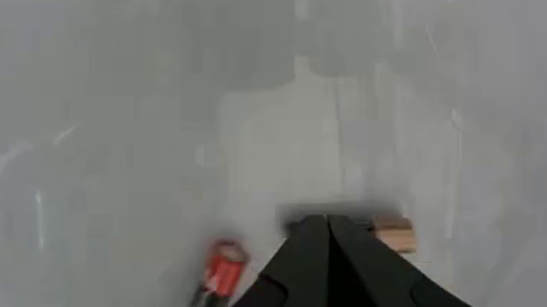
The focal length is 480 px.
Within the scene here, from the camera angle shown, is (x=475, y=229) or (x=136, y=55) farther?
(x=475, y=229)

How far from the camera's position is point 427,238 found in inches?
7.78

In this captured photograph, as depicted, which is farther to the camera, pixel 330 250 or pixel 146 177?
pixel 146 177

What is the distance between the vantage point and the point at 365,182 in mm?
183

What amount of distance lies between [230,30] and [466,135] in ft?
0.32

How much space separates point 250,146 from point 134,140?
4.0 cm

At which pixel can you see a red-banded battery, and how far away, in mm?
[221,271], 177 mm

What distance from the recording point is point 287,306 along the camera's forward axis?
6.5cm

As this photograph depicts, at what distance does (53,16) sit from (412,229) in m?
0.15

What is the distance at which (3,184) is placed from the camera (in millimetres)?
164

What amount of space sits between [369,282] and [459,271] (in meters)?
0.15

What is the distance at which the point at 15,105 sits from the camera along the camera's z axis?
0.505 ft

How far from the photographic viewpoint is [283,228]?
0.611ft

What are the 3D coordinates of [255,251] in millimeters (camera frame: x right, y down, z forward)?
(-7, 39, 189)

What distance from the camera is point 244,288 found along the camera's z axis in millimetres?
190

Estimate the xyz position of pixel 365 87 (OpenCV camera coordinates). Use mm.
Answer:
(32, -23, 167)

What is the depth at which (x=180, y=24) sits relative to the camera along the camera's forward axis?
15.1cm

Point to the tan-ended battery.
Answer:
(394, 235)

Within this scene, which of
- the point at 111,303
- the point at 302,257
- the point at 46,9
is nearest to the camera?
the point at 302,257
